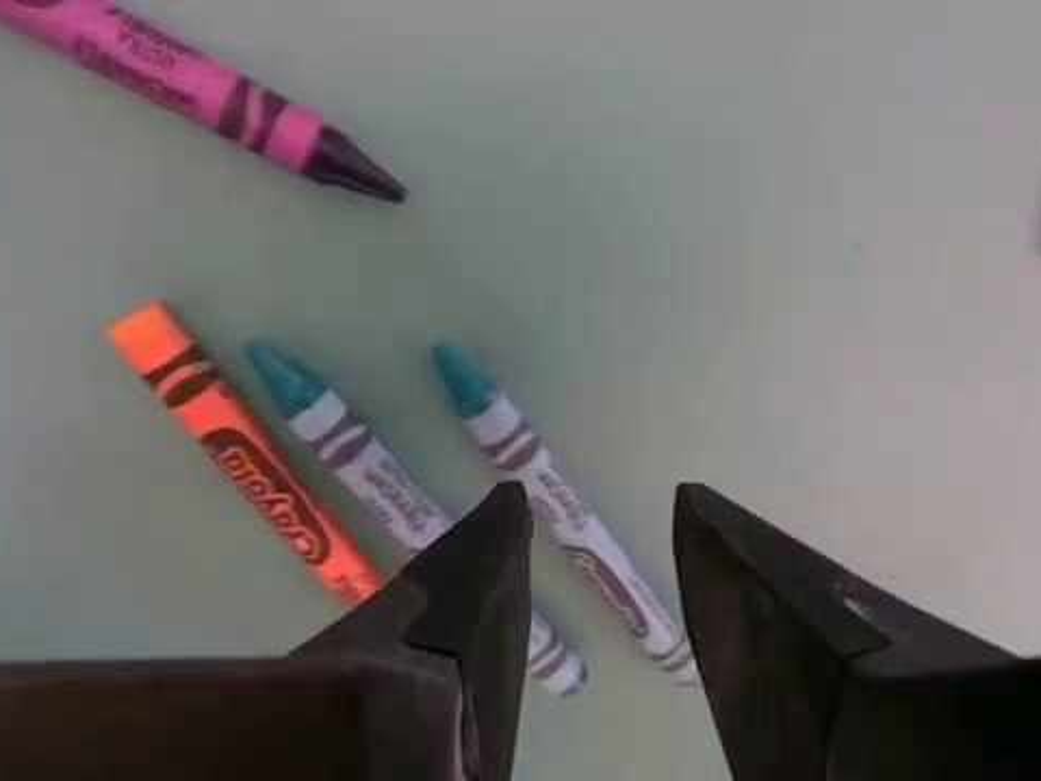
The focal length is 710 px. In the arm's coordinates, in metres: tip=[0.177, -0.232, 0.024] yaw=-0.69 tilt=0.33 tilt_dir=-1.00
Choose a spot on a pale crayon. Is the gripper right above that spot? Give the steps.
Pale crayon: at (515, 447)
Going straight down, the gripper lands at: (582, 491)
Gap right in the picture ≈ -0.010 m
Gap up in the picture ≈ 0.010 m
Picture right, in the arm's axes = (cos(yaw), sin(yaw)) = (cos(-0.69), sin(-0.69)) = (0.771, -0.637)
Picture up, in the arm's axes = (-sin(yaw), cos(yaw)) = (0.637, 0.771)
Move = gap right × picture right + gap up × picture up = -0.010 × (0.771, -0.637) + 0.010 × (0.637, 0.771) = (-0.001, 0.014) m
Goal = tip + move = (0.177, -0.232) + (-0.001, 0.014) = (0.176, -0.218) m
Length of the move = √((-0.001)² + 0.014²) = 0.014 m
Lined up (within 0.02 m)? 0.014 < 0.02, so yes
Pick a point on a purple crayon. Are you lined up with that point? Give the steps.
Purple crayon: at (168, 72)
Going straight down, the gripper lands at: (582, 491)
Gap right in the picture ≈ -0.051 m
Gap up in the picture ≈ 0.065 m
Picture right, in the arm's axes = (cos(yaw), sin(yaw)) = (cos(-0.69), sin(-0.69)) = (0.771, -0.637)
Picture up, in the arm's axes = (-sin(yaw), cos(yaw)) = (0.637, 0.771)
Move = gap right × picture right + gap up × picture up = -0.051 × (0.771, -0.637) + 0.065 × (0.637, 0.771) = (0.002, 0.083) m
Goal = tip + move = (0.177, -0.232) + (0.002, 0.083) = (0.179, -0.149) m
Length of the move = √(0.002² + 0.083²) = 0.083 m
Lined up (within 0.02 m)? 0.083 ≥ 0.02, so no
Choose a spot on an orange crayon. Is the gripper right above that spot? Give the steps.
Orange crayon: at (168, 359)
Going straight down, the gripper lands at: (582, 491)
Gap right in the picture ≈ -0.058 m
Gap up in the picture ≈ 0.029 m
Picture right, in the arm's axes = (cos(yaw), sin(yaw)) = (cos(-0.69), sin(-0.69)) = (0.771, -0.637)
Picture up, in the arm's axes = (-sin(yaw), cos(yaw)) = (0.637, 0.771)
Move = gap right × picture right + gap up × picture up = -0.058 × (0.771, -0.637) + 0.029 × (0.637, 0.771) = (-0.026, 0.059) m
Goal = tip + move = (0.177, -0.232) + (-0.026, 0.059) = (0.151, -0.173) m
Length of the move = √((-0.026)² + 0.059²) = 0.064 m
Lined up (within 0.02 m)? 0.064 ≥ 0.02, so no
